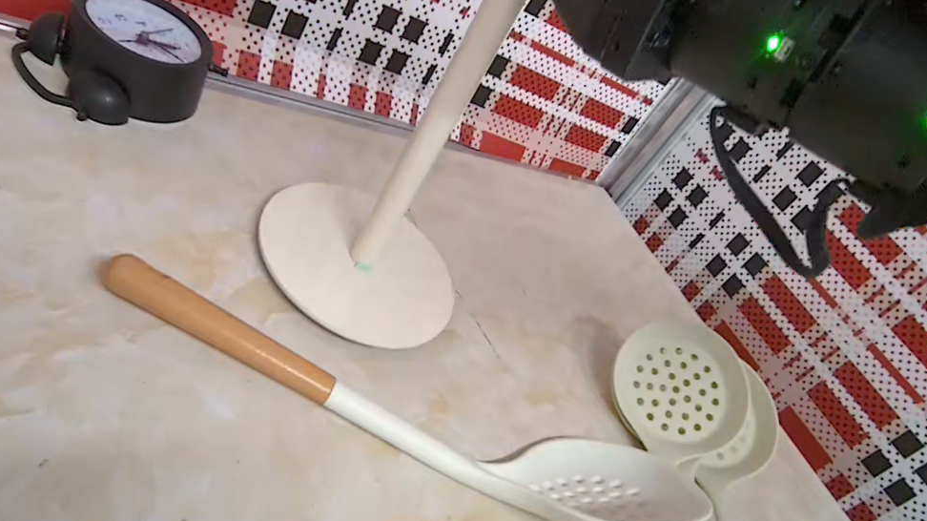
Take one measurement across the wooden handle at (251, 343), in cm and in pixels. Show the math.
True span ≈ 12.5 cm
Edges: (109, 266), (332, 388)
Apparent span = sqrt((332 - 109)^2 + (388 - 266)^2) = 254 px
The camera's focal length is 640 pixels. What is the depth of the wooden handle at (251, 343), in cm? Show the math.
Distance from the camera = focal length * true span / apparent span = 640 * 12.5 / 254 = 31.5 cm
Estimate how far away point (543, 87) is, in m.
0.715
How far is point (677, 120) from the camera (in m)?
0.801
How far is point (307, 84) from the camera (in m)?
0.593
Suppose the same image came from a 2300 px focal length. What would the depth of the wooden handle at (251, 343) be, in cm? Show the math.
Distance from the camera = focal length * true span / apparent span = 2300 * 12.5 / 254 = 113.2 cm
